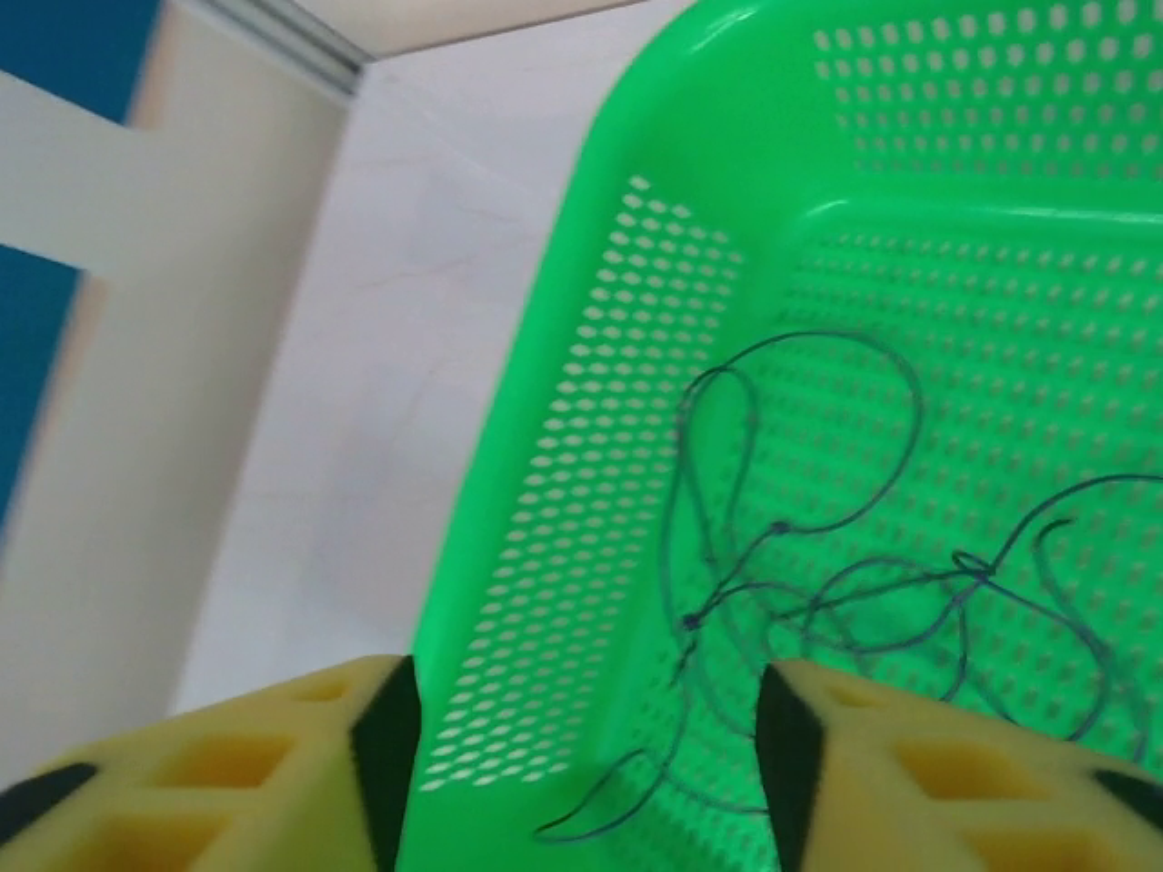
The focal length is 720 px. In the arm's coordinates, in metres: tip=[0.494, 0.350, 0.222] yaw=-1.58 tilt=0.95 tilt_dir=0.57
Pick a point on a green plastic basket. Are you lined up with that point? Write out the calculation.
Green plastic basket: at (927, 177)
Where the gripper would land if lowered vertically: (931, 662)
Error right in the image ≈ 0.023 m
Error up in the image ≈ 0.170 m
Image right, in the arm's axes = (cos(yaw), sin(yaw)) = (cos(-1.58), sin(-1.58)) = (-0.009, -1.000)
Image up, in the arm's axes = (-sin(yaw), cos(yaw)) = (1.000, -0.009)
Move = error right × image right + error up × image up = 0.023 × (-0.009, -1.000) + 0.170 × (1.000, -0.009) = (0.170, -0.025) m
Goal = tip + move = (0.494, 0.350) + (0.170, -0.025) = (0.664, 0.325) m
Distance to move = √(0.170² + (-0.025)²) = 0.172 m
Lined up (within 0.02 m)? 0.172 ≥ 0.02, so no
